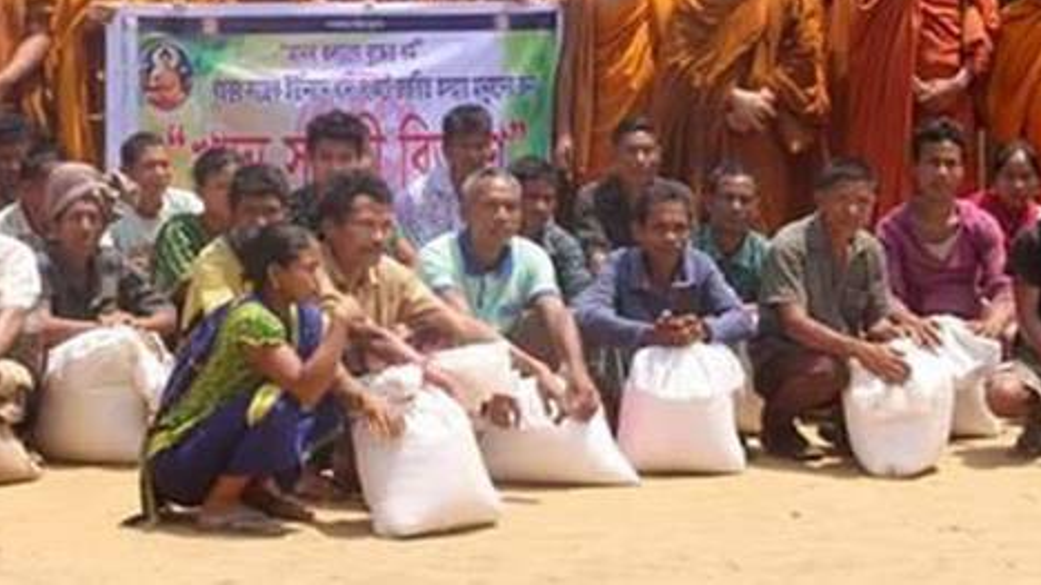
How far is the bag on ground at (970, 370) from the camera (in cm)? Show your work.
Edges: (958, 318), (980, 438)
True size ≈ 36.0 cm
Apparent size = √((980 − 958)² + (438 − 318)²) = 122 px
Focal length ≈ 3200 px
Depth = focal length × true size ÷ apparent size = 3200 × 36.0 ÷ 122 = 944.3 cm
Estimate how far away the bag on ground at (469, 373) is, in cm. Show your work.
Edges: (447, 347), (479, 416)
True size ≈ 20.3 cm
Apparent size = √((479 − 447)² + (416 − 347)²) = 76 px
Depth = focal length × true size ÷ apparent size = 3200 × 20.3 ÷ 76 = 854.7 cm
